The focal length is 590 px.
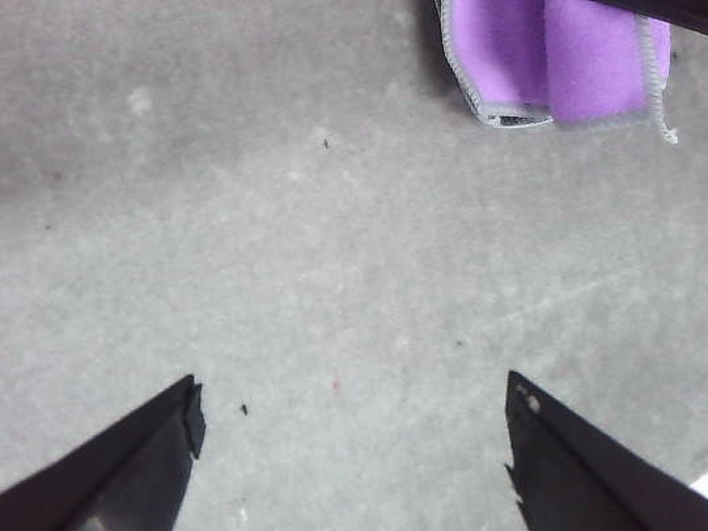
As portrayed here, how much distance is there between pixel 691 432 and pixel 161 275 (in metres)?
0.33

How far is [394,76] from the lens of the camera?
281mm

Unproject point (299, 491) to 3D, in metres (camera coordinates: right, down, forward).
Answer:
(-0.026, 0.106, 0.283)

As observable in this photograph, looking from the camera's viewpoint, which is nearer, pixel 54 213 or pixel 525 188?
pixel 54 213

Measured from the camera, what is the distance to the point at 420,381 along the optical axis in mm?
302

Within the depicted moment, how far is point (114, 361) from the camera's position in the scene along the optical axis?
0.814 feet

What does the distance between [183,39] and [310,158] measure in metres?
0.07

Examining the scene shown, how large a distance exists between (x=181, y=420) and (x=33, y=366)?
0.519 feet

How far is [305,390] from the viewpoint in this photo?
0.28 meters

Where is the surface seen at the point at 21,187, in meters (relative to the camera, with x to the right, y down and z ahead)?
(-0.128, -0.030, 0.230)

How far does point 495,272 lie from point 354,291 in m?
0.08

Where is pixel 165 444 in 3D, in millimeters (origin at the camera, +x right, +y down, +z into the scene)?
(-33, 31, 105)

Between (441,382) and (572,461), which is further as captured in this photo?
(441,382)

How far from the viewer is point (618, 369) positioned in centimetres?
34.9

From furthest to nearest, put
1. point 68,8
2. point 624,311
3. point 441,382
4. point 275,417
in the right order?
point 624,311 → point 441,382 → point 275,417 → point 68,8

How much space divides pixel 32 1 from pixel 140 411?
191 mm

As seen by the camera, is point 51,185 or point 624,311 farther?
point 624,311

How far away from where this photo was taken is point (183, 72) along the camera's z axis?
0.811ft

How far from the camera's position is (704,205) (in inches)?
14.26

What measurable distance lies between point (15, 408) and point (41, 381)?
1.4cm

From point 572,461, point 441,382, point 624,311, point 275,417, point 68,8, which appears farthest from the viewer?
point 624,311

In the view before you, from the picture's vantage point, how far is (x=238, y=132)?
25.8cm

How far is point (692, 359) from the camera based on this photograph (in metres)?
0.37
